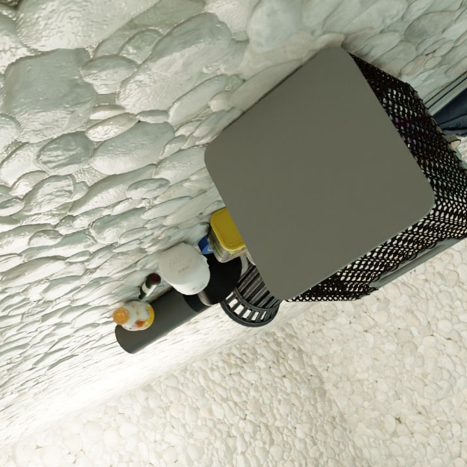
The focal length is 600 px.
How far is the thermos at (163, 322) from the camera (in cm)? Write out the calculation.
Edges: (119, 344), (197, 294)
Physical size across the view ≈ 21.1 cm
Apparent size = √((197 − 119)² + (344 − 294)²) = 93 px
Depth = focal length × physical size ÷ apparent size = 600 × 21.1 ÷ 93 = 136.1 cm
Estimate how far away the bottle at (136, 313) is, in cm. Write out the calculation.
Edges: (112, 315), (154, 315)
Physical size across the view ≈ 8.9 cm
Apparent size = 154 − 112 = 42 px
Depth = focal length × physical size ÷ apparent size = 600 × 8.9 ÷ 42 = 127.1 cm
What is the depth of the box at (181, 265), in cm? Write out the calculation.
Edges: (184, 242), (184, 294)
Physical size across the view ≈ 9.7 cm
Apparent size = 294 − 242 = 52 px
Depth = focal length × physical size ÷ apparent size = 600 × 9.7 ÷ 52 = 111.9 cm
